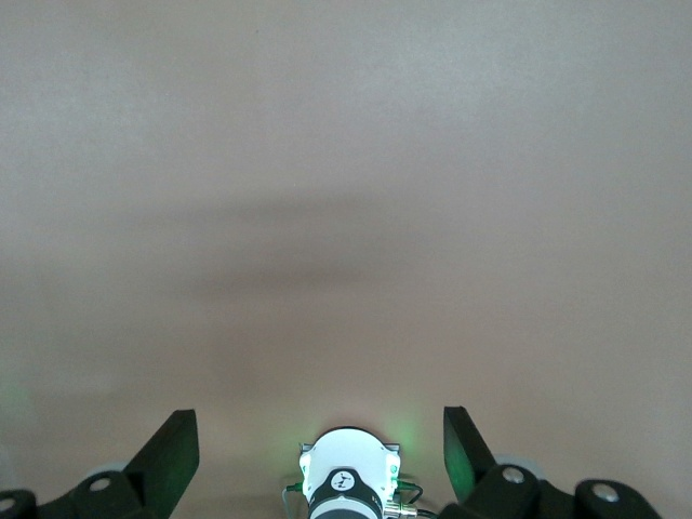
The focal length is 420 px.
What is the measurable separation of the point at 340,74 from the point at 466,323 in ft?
1.431

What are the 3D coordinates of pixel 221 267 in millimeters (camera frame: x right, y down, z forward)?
(-212, 11, 696)

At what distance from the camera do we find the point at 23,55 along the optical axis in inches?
24.08

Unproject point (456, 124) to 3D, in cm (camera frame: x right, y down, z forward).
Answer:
(15.5, -19.6, 59.8)

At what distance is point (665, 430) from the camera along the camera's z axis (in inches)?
28.71

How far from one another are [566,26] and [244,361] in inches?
28.03

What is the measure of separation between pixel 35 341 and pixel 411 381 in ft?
2.286

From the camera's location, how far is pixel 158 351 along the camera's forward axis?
2.484 ft

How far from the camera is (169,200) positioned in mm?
666

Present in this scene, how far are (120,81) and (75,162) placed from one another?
152 millimetres

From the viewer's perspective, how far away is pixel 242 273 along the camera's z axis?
69.6cm

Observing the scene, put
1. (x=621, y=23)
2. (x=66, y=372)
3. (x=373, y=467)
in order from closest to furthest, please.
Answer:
(x=621, y=23) → (x=373, y=467) → (x=66, y=372)

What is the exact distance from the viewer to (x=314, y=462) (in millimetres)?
745

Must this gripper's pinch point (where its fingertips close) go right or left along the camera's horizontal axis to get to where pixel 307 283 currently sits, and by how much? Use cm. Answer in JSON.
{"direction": "left", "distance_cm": 5.7}

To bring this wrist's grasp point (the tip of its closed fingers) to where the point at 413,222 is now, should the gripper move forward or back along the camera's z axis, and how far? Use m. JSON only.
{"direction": "forward", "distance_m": 0.484}

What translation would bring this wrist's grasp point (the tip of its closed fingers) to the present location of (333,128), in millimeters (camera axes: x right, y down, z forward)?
(-11, -255, 448)

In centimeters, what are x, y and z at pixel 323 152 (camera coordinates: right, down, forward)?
(-3.7, -16.1, 62.4)

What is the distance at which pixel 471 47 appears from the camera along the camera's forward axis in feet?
1.853

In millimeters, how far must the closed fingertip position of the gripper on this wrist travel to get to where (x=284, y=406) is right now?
654

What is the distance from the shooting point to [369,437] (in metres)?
0.758

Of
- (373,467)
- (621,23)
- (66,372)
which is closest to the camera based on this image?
(621,23)

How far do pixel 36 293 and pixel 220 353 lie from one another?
34.3cm

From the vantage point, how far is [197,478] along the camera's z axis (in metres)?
0.846

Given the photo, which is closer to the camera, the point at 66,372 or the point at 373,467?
the point at 373,467

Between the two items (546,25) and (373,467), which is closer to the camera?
(546,25)

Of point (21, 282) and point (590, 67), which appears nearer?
point (590, 67)

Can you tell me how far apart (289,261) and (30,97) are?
46.2cm
